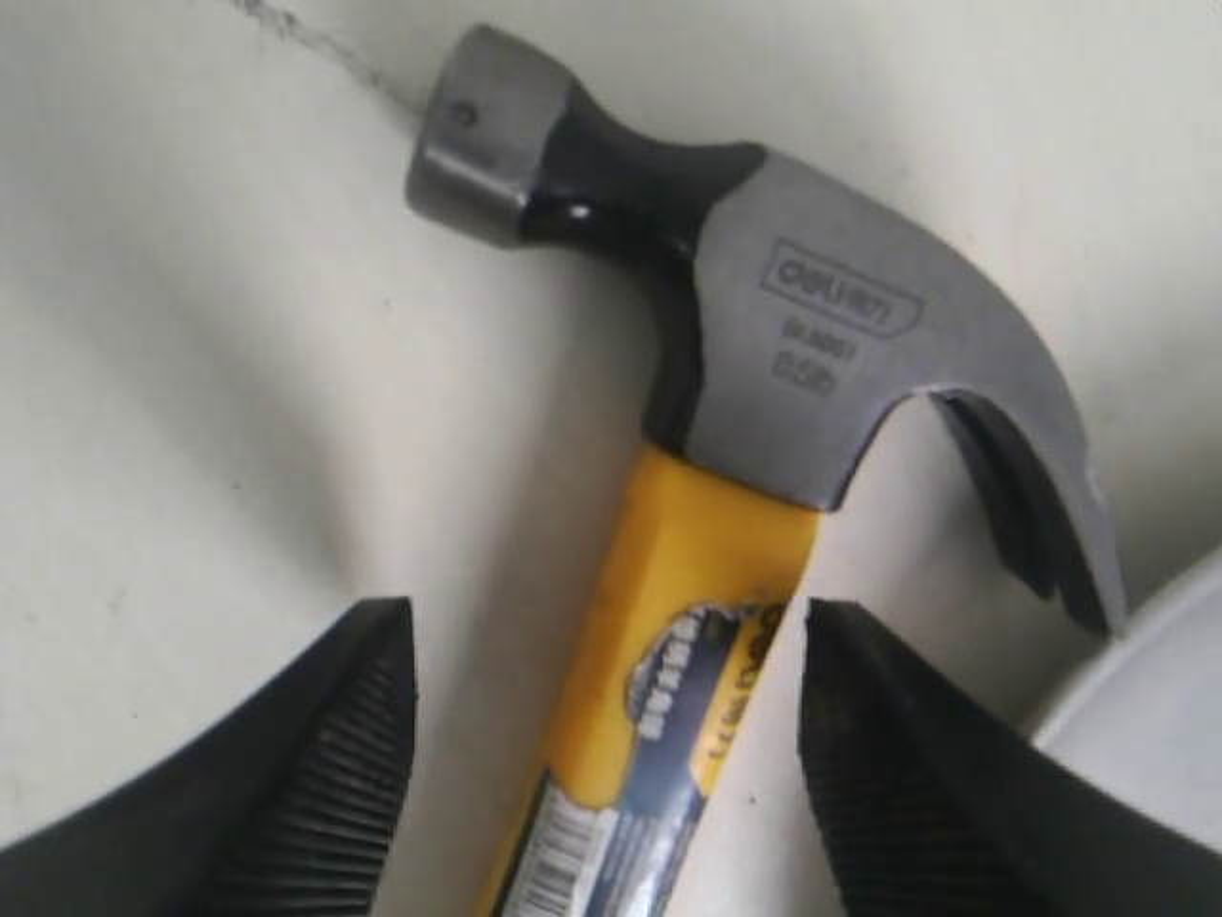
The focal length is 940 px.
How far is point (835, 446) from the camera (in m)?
0.116
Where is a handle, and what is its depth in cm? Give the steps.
Pixel: (707, 562)
Edges: (567, 682), (731, 740)
Apparent span = sqrt((731 - 567)^2 + (740 - 682)^2) = 174 px
Physical span: about 2.3 cm
Distance from the camera = focal length * physical span / apparent span = 940 * 2.3 / 174 = 12.4 cm
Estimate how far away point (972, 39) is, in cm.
12.8
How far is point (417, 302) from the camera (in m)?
0.123
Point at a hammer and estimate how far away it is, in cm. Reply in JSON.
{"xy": [812, 310], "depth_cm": 11.2}
